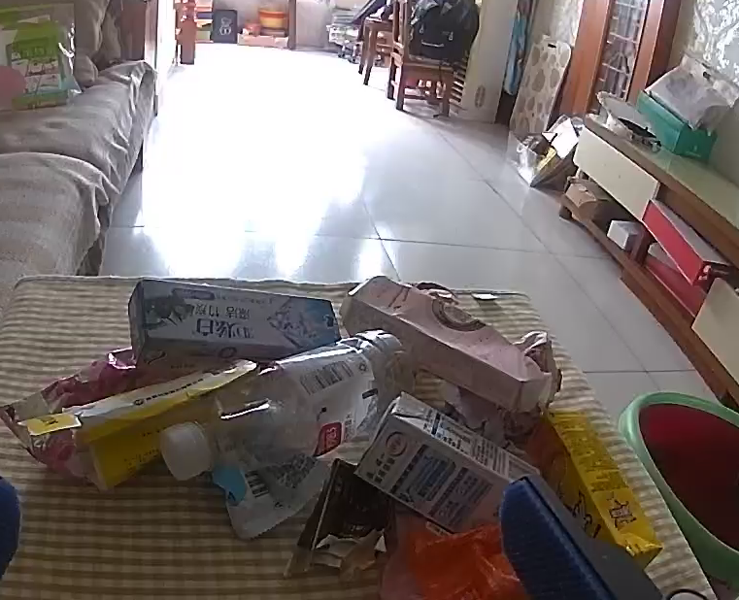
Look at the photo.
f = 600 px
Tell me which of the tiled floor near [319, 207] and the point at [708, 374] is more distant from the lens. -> The tiled floor near [319, 207].
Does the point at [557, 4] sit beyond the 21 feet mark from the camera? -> Nope.
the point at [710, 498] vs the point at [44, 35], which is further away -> The point at [44, 35].
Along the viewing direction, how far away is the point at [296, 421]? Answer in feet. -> 1.1 feet.
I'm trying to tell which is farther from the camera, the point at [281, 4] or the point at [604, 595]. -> The point at [281, 4].
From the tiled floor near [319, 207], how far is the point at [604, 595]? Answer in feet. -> 6.0 feet.
